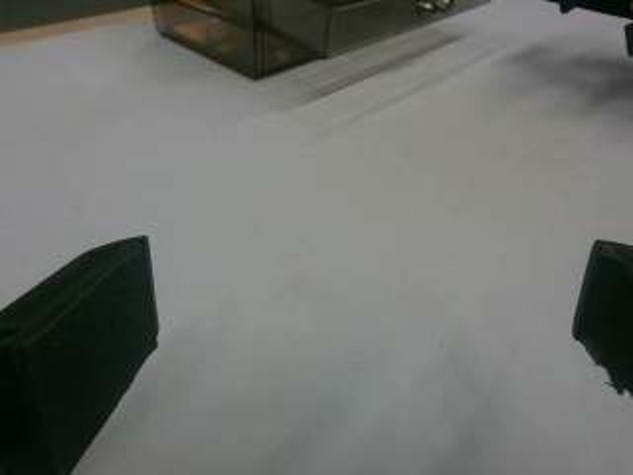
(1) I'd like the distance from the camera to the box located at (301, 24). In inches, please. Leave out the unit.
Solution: 10.5
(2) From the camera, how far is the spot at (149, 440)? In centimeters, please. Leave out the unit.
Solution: 12.8
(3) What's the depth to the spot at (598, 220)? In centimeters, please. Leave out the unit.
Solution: 21.5
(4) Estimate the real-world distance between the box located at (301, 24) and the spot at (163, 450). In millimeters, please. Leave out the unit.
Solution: 244
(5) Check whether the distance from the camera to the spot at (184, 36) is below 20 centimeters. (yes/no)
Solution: No
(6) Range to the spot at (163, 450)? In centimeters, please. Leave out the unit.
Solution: 12.6
